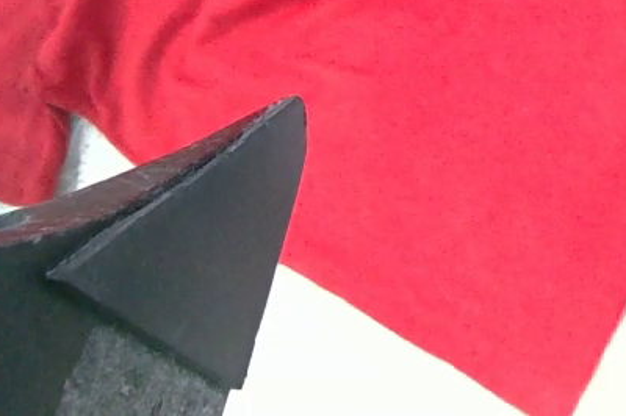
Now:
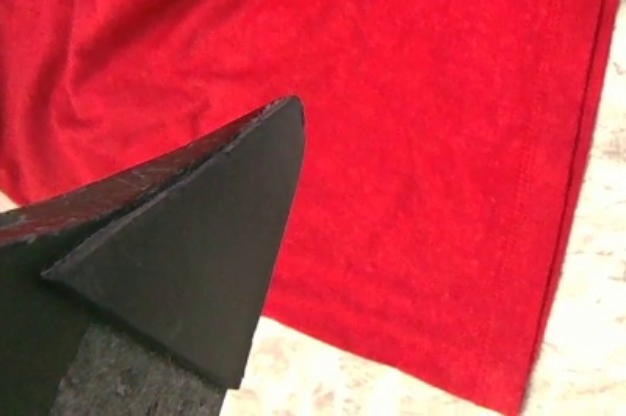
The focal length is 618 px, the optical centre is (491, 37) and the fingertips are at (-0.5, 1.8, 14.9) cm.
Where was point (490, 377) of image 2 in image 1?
[545, 391]
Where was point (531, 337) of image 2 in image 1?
[591, 360]
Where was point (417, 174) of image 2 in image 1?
[510, 189]
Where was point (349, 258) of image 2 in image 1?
[430, 258]
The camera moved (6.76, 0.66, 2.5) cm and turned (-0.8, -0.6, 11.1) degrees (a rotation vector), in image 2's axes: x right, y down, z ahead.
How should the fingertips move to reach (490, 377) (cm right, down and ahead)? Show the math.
Same point in image 1: (545, 391)
Lens distortion: small
Corrected for the turn = (545, 391) rotated by (0.8, 0.6, -11.1) degrees = (617, 363)
Parallax in x = 617 - 490 = 127 px
Pixels from centre = 617 - 491 = 126 px
Depth = (focal length * move right - pixels from centre * move ahead) / parallax = (618 * 6.76 - 126 * 2.5) / 127 = (4177.68 - 315) / 127 = 3862.68 / 127 = 30.4 cm
Right of the camera ≈ -0.1 cm
Down from the camera ≈ 16.9 cm
Offset = (right, down, depth) - fingertips = (-0.1, 16.9, 30.4) - (-0.5, 1.8, 14.9) = (0.4, 15.1, 15.5) cm
Between the fingers? no
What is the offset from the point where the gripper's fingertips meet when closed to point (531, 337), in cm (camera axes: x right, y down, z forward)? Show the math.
Same point in image 1: (591, 360)
Lens distortion: small
Corrected for the turn = (591, 360) rotated by (0.8, 0.6, -11.1) degrees = (656, 324)
Parallax in x = 656 - 531 = 125 px
Pixels from centre = 656 - 491 = 165 px
Depth = (focal length * move right - pixels from centre * move ahead) / parallax = (618 * 6.76 - 165 * 2.5) / 125 = (4177.68 - 412.5) / 125 = 3765.18 / 125 = 30.1 cm
Right of the camera = (x - centre x) * depth / focal length = (531 - 491) * 30.1 / 618 = 1.9 cm
Down from the camera = (y - centre y) * depth / focal length = (337 - 37) * 30.1 / 618 = 14.6 cm
Offset = (right, down, depth) - fingertips = (1.9, 14.6, 30.1) - (-0.5, 1.8, 14.9) = (2.4, 12.8, 15.2) cm
Between the fingers? no
